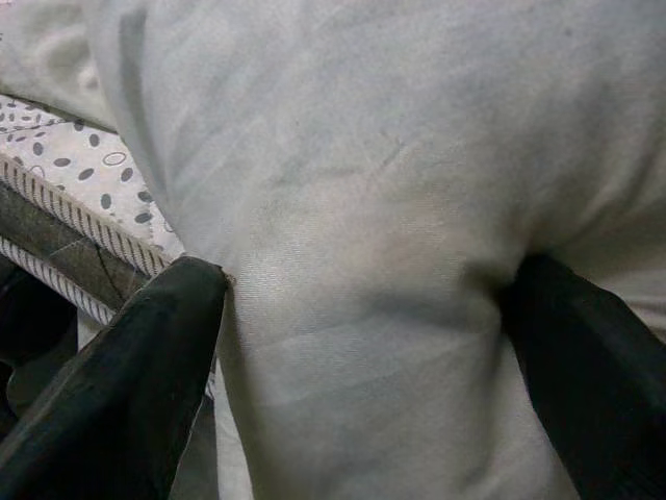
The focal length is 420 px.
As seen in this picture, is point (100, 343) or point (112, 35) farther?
point (112, 35)

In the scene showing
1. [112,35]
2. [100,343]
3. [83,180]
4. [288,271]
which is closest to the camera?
[100,343]

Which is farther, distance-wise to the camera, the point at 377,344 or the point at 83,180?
the point at 83,180

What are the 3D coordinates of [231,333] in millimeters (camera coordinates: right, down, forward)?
(-22, 19, 96)

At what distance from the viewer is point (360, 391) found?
0.079 meters

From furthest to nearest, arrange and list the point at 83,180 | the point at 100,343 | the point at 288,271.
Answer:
the point at 83,180 → the point at 288,271 → the point at 100,343

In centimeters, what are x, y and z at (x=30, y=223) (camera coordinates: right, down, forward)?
(-15.3, -1.2, 21.7)

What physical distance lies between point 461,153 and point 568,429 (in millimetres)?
51

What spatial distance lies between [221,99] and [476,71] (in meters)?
0.060

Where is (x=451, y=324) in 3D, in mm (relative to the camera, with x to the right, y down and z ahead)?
(22, 14, 80)

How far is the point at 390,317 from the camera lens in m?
0.077

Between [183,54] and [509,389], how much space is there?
113 mm

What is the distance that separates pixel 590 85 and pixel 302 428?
0.080 metres

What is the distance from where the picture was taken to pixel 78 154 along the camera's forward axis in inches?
8.52

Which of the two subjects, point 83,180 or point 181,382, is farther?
point 83,180

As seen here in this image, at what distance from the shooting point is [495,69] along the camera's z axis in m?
0.072

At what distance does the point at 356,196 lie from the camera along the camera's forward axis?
0.260 ft

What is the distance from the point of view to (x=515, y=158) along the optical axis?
0.073m

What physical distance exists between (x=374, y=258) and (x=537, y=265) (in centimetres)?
3.4

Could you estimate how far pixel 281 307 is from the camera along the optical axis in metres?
0.086

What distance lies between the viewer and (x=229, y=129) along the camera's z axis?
0.102 metres

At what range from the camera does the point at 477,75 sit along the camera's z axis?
0.239 ft

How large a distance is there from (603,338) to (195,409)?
7.1 cm
